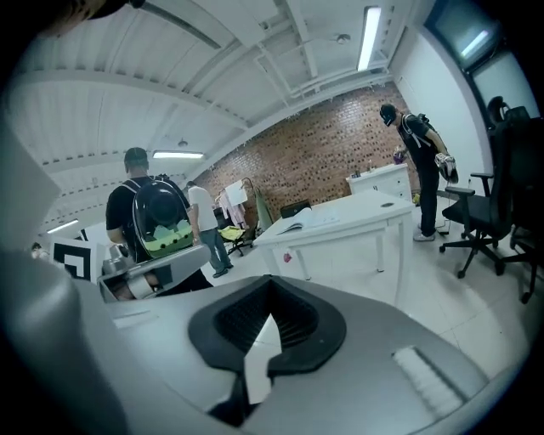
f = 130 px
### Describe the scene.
A wide fisheye view shows a bright room with a white ribbed ceiling, a brick-patterned wall and a pale floor. Three people stand around a white table, and two of them wear caps and carry gear on their backs. Black office chairs are on the right, and part of a grey gripper fills the foreground.

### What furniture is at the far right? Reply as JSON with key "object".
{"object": "black office chair"}

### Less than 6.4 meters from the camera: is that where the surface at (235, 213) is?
yes

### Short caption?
People standing in a bright room with a brick wall

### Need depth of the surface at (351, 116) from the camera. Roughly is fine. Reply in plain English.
About 1.9 meters from the camera.

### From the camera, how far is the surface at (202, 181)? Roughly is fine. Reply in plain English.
Looks like 3.8 meters.

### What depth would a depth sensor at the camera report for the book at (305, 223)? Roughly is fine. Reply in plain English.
The camera is 0.7 meters from the book at (305, 223).

